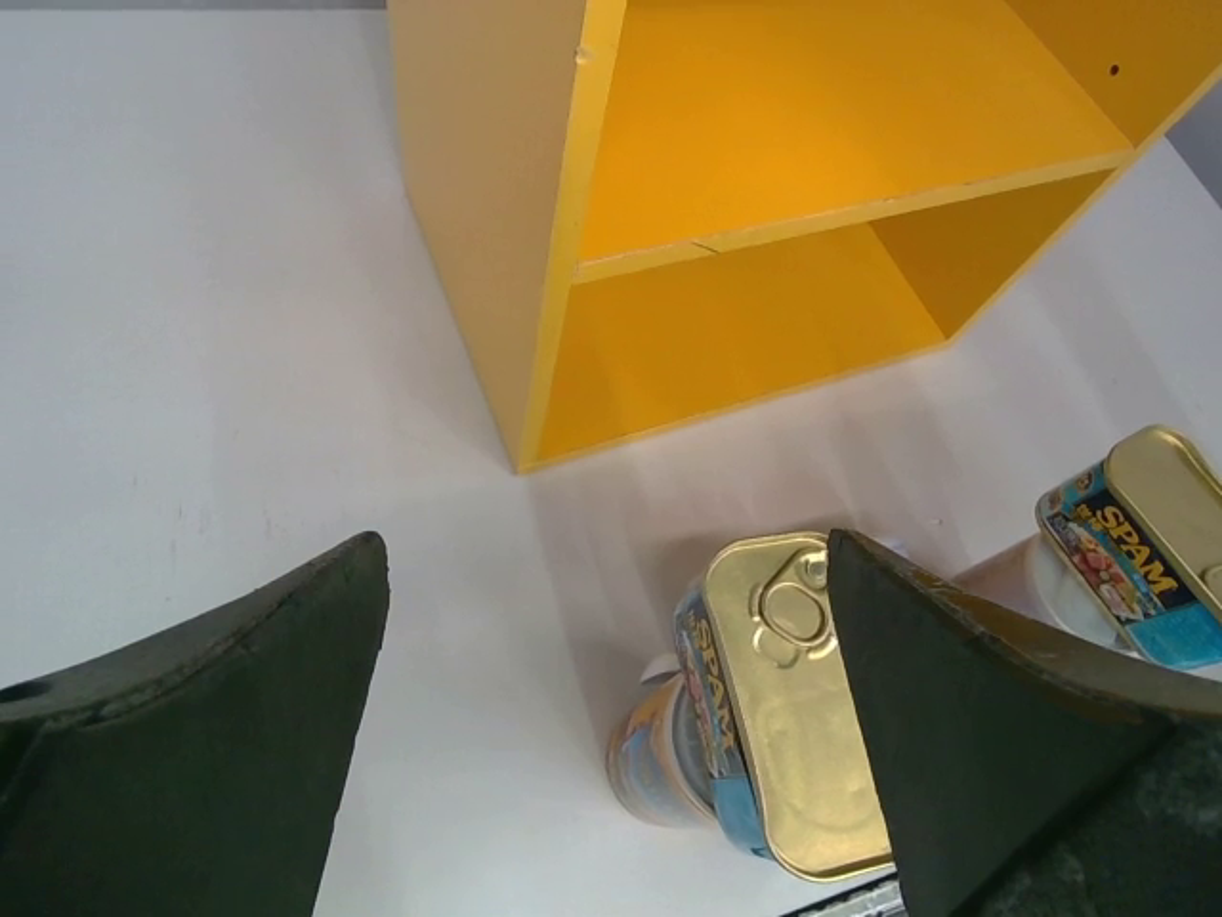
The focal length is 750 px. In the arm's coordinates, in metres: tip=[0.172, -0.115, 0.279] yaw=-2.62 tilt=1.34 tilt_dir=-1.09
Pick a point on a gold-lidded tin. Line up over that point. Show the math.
Gold-lidded tin: at (795, 801)
Where the gripper would land: (521, 725)
Gap right in the picture ≈ 0.068 m
Gap up in the picture ≈ -0.044 m
Picture right, in the arm's axes = (cos(yaw), sin(yaw)) = (cos(-2.62), sin(-2.62)) = (-0.867, -0.498)
Picture up, in the arm's axes = (-sin(yaw), cos(yaw)) = (0.498, -0.867)
Move = gap right × picture right + gap up × picture up = 0.068 × (-0.867, -0.498) + (-0.044) × (0.498, -0.867) = (-0.081, 0.004) m
Goal = tip + move = (0.172, -0.115) + (-0.081, 0.004) = (0.091, -0.111) m
Distance to move = √((-0.081)² + 0.004²) = 0.081 m
Lined up before the move (within 0.02 m)? 0.081 ≥ 0.02, so no
